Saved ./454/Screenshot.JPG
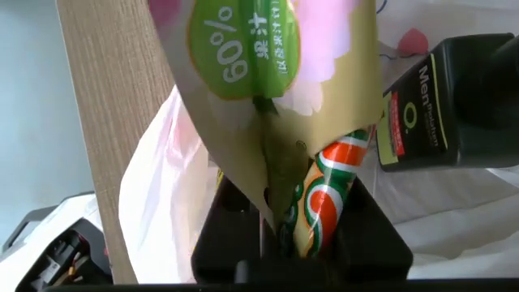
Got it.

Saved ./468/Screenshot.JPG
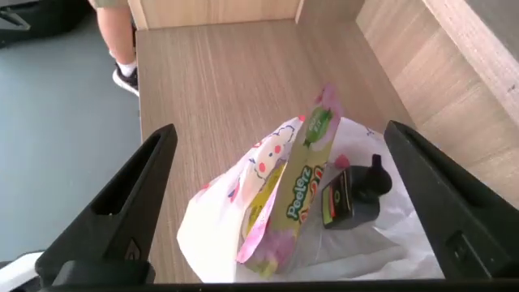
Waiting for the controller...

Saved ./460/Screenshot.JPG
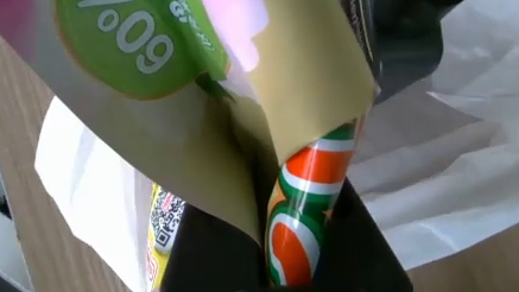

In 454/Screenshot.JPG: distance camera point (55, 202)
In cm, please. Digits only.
101.3

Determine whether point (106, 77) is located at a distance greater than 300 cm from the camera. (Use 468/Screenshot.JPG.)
no

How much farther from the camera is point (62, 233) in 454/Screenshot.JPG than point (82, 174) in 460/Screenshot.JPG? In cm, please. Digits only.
61.2

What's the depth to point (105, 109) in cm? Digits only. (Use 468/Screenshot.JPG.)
112.2

